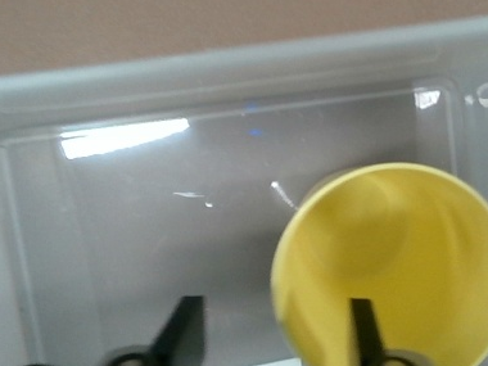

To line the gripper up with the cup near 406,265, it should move 2.1 in to the right and 0.3 in up.
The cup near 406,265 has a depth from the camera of 8.7 in.
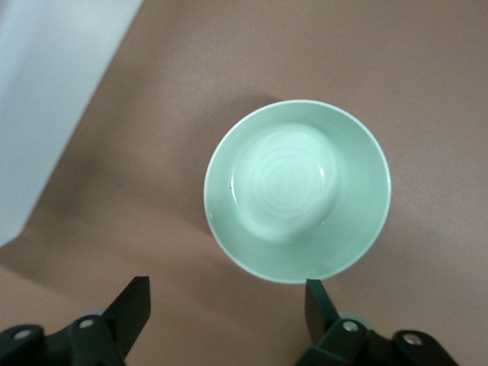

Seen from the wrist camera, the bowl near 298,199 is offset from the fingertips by 2.0 in to the right.
